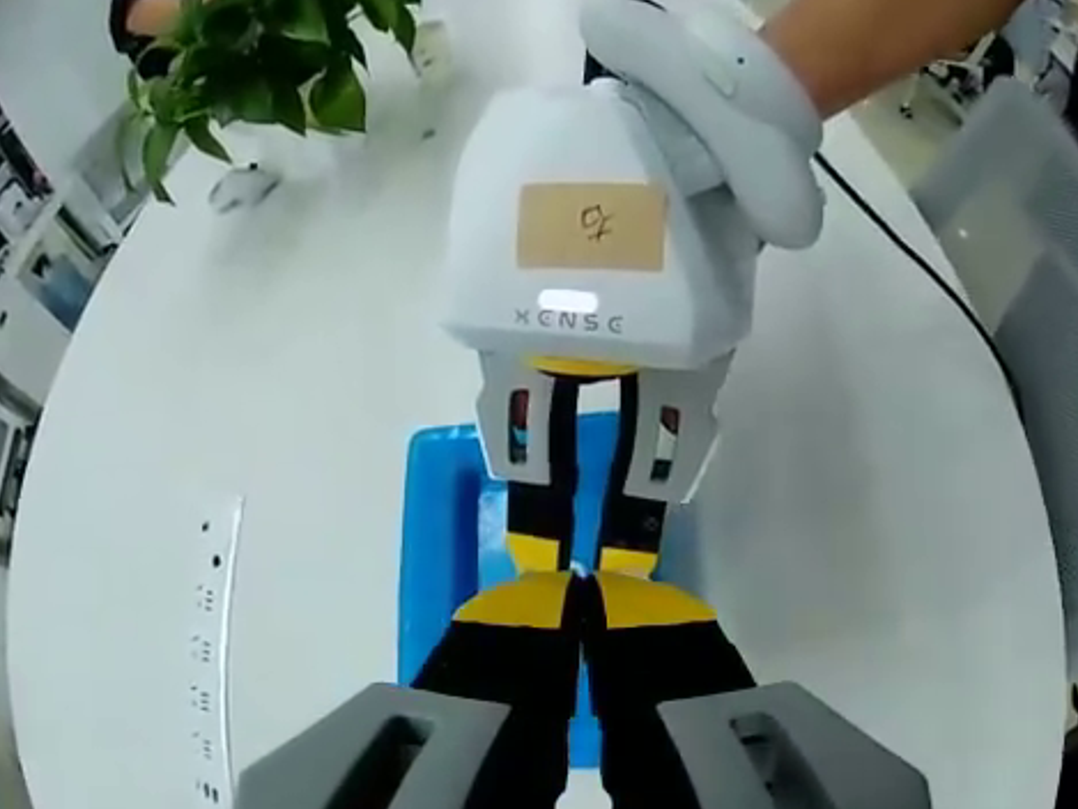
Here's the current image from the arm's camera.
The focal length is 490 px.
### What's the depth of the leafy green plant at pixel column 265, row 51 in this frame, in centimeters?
around 31.6 cm

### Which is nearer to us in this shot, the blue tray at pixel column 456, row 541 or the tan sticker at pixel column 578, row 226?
the tan sticker

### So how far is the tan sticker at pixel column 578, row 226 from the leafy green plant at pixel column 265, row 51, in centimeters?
around 45.7 cm

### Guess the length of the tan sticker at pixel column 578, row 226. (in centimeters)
around 2.5 cm

